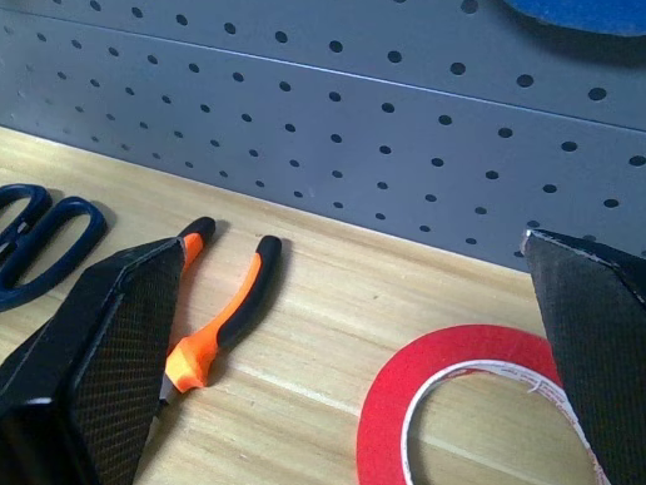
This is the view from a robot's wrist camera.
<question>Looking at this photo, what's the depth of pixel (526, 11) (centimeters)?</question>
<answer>15.0</answer>
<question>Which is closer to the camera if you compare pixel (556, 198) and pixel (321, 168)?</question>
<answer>pixel (556, 198)</answer>
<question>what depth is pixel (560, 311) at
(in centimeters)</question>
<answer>9.1</answer>
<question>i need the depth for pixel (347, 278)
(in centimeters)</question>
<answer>25.8</answer>
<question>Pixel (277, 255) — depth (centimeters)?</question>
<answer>26.2</answer>
